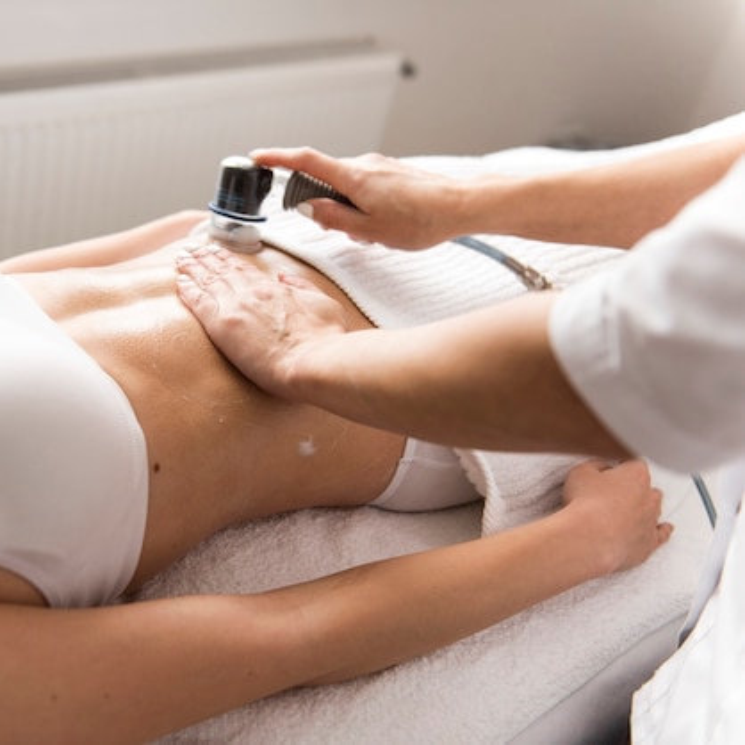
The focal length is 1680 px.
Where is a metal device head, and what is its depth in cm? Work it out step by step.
Location: (239, 204)
Edge pixels: (234, 250), (245, 157)
Apparent span = sqrt((245 - 234)^2 + (250 - 157)^2) = 94 px
Real span: about 10.6 cm
Depth = focal length * real span / apparent span = 1680 * 10.6 / 94 = 189.4 cm
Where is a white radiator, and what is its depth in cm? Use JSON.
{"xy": [57, 143], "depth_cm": 250.5}
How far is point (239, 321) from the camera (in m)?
1.759
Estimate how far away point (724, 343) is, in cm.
132.2
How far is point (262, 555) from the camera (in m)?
1.797
